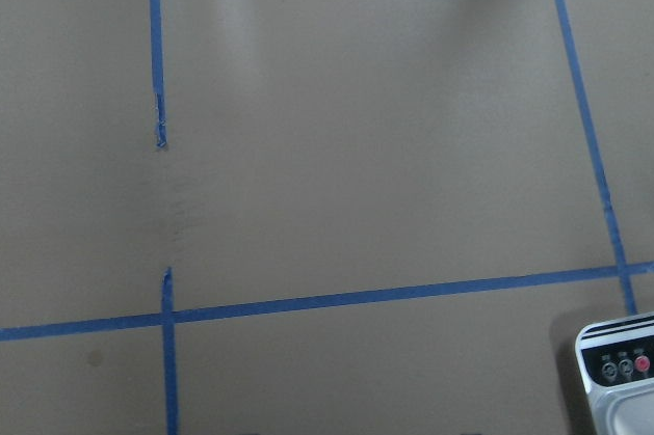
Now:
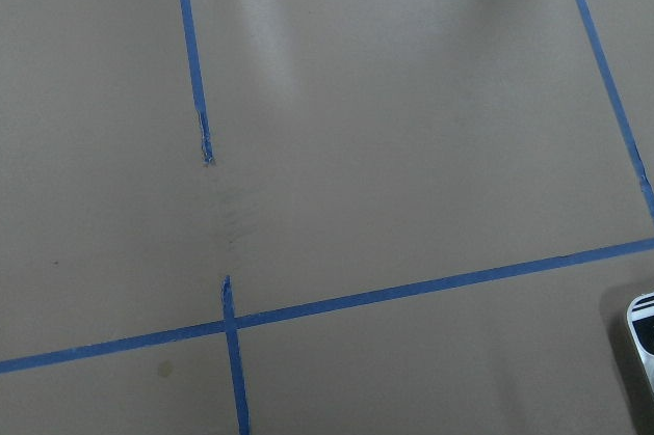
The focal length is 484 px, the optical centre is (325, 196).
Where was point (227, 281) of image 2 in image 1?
[168, 273]
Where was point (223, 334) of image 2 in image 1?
[159, 328]
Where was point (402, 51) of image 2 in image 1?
[376, 51]
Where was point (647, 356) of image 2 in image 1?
[592, 386]
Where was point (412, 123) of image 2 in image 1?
[378, 126]
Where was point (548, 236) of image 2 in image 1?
[505, 254]
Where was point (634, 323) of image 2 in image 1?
[583, 351]
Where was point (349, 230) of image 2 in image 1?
[302, 231]
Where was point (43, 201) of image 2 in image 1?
out of view
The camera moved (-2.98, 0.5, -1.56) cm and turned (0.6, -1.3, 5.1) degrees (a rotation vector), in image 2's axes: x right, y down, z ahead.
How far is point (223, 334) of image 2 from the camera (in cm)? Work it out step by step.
Same point in image 1: (159, 328)
Lens distortion: small
Corrected for the turn = (159, 328) rotated by (-0.6, 1.3, -5.1) degrees = (183, 346)
Parallax in x = 183 − 223 = -40 px
Pixels from centre = 183 − 325 = -142 px
Depth = (focal length × move right − pixels from centre × move ahead) ÷ parallax = (484 × (-2.98) − (-142) × (-1.56)) ÷ (-40) = (-1442.32 − 221.52) ÷ (-40) = -1663.84 ÷ (-40) = 41.6 cm
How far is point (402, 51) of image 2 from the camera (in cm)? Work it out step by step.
Same point in image 1: (376, 51)
Lens distortion: small
Corrected for the turn = (376, 51) rotated by (-0.6, 1.3, -5.1) degrees = (374, 52)
Parallax in x = 374 − 402 = -28 px
Pixels from centre = 374 − 325 = 49 px
Depth = (focal length × move right − pixels from centre × move ahead) ÷ parallax = (484 × (-2.98) − 49 × (-1.56)) ÷ (-28) = (-1442.32 − (-76.44)) ÷ (-28) = -1365.88 ÷ (-28) = 48.8 cm
